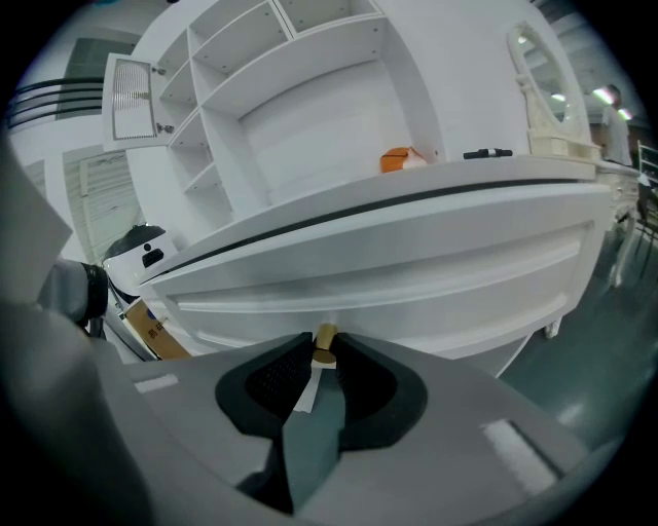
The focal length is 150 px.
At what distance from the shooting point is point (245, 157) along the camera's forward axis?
560mm

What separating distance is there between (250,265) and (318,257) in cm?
5.5

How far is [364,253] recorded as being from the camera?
0.320ft

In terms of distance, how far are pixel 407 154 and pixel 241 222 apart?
48.5 centimetres

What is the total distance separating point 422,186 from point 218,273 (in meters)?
0.17

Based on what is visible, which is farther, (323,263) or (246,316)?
(246,316)

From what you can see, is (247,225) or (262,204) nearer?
(247,225)

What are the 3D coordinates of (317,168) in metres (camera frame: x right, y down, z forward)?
(-0.043, -0.388, 0.596)

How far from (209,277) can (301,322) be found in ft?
0.32

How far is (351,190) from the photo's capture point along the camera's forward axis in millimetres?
92

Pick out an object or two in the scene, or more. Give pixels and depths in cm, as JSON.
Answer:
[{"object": "small brass knob", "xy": [325, 338], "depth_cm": 10.2}]

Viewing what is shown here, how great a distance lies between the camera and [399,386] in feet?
0.15

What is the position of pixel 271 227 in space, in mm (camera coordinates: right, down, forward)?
(-43, -26, 115)

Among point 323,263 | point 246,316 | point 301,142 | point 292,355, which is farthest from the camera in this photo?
point 301,142

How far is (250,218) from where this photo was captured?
0.376ft

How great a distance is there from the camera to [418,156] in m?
0.37

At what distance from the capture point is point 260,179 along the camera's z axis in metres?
0.65

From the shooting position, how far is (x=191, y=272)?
13.0cm
